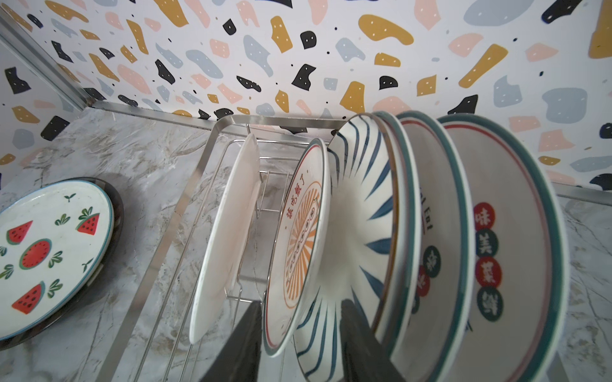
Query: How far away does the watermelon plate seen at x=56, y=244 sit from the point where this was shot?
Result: Around 304 mm.
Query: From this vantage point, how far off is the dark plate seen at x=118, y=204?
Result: The dark plate seen at x=118, y=204 sits about 323 mm away.
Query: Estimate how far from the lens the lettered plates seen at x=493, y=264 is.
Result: Roughly 129 mm from the viewpoint.
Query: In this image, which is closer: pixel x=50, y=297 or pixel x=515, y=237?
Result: It's pixel x=515, y=237.
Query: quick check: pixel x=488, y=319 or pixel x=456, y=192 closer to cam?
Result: Pixel x=456, y=192, by the look of it.
